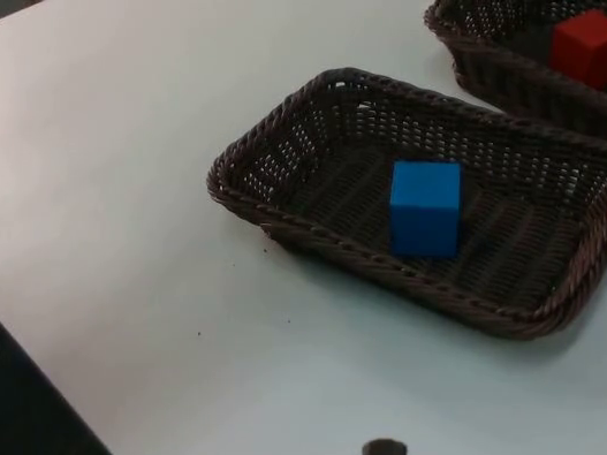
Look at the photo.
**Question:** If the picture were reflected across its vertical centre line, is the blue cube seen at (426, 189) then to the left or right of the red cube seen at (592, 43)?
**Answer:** right

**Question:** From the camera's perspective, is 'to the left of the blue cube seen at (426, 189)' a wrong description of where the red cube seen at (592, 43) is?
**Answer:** yes

